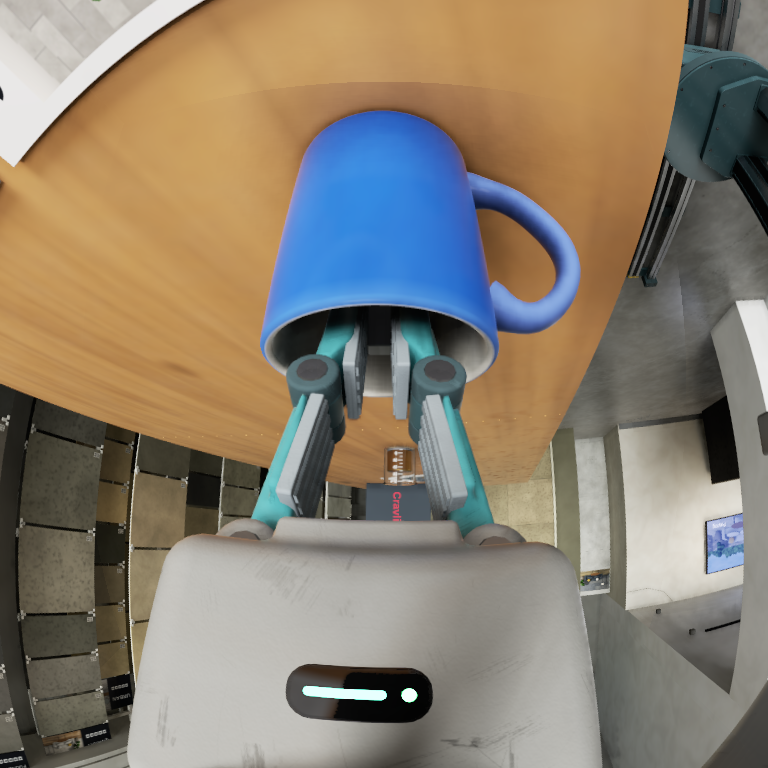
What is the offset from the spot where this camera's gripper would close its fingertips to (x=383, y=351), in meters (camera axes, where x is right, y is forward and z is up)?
(0.002, 0.004, -0.006)

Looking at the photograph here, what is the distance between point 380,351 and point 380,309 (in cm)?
1.6

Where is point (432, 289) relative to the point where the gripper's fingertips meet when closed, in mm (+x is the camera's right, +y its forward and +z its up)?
(14, -40, 7)

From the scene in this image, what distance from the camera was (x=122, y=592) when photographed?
2.196 meters

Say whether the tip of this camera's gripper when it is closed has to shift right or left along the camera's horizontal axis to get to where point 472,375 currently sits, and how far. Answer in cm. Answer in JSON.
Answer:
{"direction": "right", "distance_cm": 3.5}

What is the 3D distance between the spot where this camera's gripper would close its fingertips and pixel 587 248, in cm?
15.5

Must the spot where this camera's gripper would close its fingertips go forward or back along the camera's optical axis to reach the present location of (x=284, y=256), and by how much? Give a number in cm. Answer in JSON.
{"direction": "back", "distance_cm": 2.2}

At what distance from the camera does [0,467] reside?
4.562ft

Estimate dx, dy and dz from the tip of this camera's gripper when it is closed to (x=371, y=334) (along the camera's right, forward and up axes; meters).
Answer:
(-0.003, 0.000, 0.000)

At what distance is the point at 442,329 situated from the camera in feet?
0.526

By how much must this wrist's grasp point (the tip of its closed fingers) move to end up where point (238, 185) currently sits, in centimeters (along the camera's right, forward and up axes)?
(-7.0, 2.8, 8.0)

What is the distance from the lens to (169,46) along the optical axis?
0.087 m

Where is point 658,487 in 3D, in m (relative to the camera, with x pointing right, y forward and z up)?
(3.736, 4.183, -1.409)

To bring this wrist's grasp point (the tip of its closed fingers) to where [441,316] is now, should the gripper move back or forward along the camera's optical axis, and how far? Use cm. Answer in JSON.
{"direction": "forward", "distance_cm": 2.7}

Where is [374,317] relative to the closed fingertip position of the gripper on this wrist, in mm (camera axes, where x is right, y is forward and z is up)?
(-2, 3, 7)

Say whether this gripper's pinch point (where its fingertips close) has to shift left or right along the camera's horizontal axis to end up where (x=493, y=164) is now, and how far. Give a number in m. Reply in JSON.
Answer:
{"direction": "right", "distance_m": 0.052}

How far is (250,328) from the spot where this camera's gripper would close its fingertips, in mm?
208

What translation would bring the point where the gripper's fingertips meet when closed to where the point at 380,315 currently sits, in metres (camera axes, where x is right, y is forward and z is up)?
(0.000, 0.003, 0.008)
